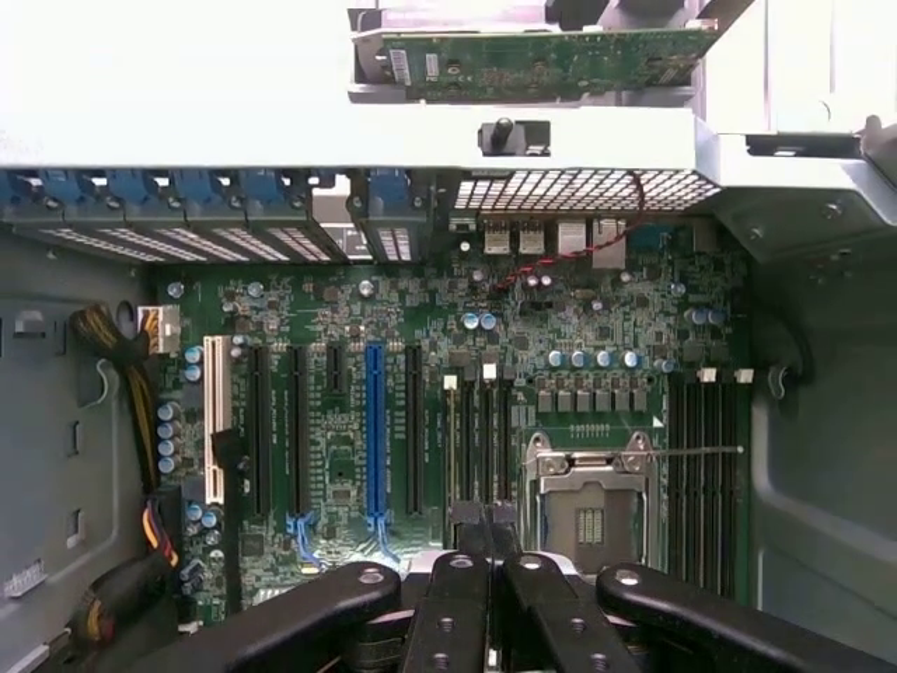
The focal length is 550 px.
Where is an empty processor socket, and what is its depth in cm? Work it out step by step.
Position in the image: (590, 513)
Edge pixels: (592, 466), (592, 574)
Apparent size = 574 - 466 = 108 px
Actual size: about 5.9 cm
Distance = focal length * actual size / apparent size = 550 * 5.9 / 108 = 30.0 cm
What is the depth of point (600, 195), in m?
0.237
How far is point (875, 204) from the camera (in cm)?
17.0
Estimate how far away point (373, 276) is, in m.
0.295
